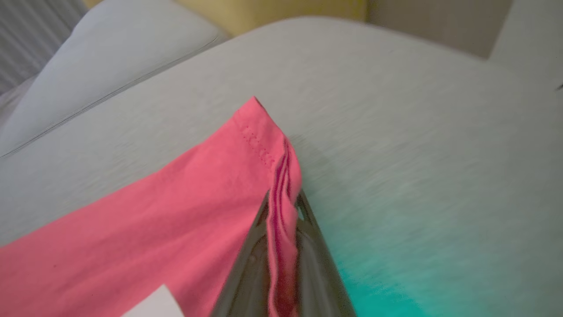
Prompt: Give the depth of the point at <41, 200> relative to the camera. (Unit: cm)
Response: approx. 15.0cm

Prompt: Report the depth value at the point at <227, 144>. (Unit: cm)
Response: approx. 12.5cm

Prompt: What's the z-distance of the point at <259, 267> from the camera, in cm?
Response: approx. 6.5cm

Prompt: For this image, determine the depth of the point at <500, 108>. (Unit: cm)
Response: approx. 12.8cm

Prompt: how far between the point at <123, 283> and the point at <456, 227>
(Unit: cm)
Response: approx. 15.0cm

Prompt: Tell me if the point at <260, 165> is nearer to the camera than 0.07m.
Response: no

